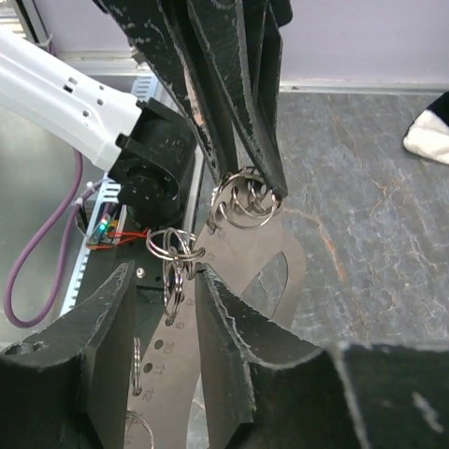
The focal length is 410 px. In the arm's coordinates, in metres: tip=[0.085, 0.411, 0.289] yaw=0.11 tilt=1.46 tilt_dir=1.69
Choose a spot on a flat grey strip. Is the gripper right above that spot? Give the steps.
Flat grey strip: pixel (243, 257)
Going straight down, the gripper lands at: (196, 402)
Offset right in the picture ≈ 0.032 m
Offset up in the picture ≈ 0.015 m
Picture right, in the arm's axes = (cos(yaw), sin(yaw)) = (cos(0.11), sin(0.11)) = (0.994, 0.110)
Picture up, in the arm's axes = (-sin(yaw), cos(yaw)) = (-0.110, 0.994)
Move = offset right · picture right + offset up · picture up = 0.032 · (0.994, 0.110) + 0.015 · (-0.110, 0.994) = (0.030, 0.018) m
Goal = tip + move = (0.085, 0.411) + (0.030, 0.018) = (0.115, 0.429) m
Length of the move = √(0.030² + 0.018²) = 0.035 m
Lined up (within 0.02 m)? 0.035 ≥ 0.02, so no
